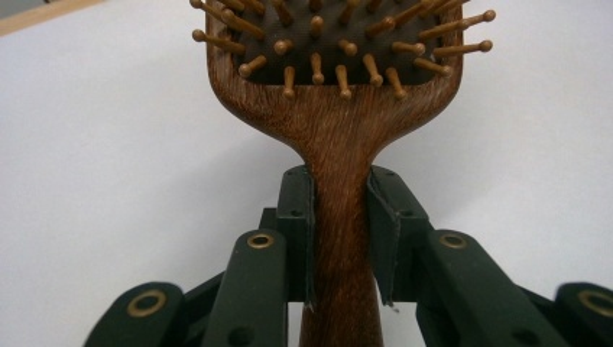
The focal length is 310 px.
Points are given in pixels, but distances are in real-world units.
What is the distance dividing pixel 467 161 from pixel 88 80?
281 mm

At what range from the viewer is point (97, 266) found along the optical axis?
0.160 m

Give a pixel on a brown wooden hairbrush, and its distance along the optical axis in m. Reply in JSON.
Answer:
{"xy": [340, 130], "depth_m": 0.088}

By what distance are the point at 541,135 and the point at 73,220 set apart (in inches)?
10.80

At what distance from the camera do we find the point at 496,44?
230 mm

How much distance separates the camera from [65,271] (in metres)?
0.160

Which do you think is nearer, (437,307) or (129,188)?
(437,307)

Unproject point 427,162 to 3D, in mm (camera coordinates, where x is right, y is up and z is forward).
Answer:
(68, 6, 178)

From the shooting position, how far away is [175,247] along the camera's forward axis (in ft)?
0.532

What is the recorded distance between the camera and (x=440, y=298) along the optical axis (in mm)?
63

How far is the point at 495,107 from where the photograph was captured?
0.197 m

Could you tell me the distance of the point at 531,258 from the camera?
14.5 cm

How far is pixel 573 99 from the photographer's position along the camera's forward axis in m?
0.195

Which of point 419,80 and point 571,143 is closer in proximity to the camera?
point 419,80

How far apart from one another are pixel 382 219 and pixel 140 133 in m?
0.188

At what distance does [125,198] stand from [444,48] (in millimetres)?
180

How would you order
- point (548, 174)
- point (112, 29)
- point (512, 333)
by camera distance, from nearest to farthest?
1. point (512, 333)
2. point (548, 174)
3. point (112, 29)

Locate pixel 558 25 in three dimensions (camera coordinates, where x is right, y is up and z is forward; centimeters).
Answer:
(19.0, 11.2, 23.6)
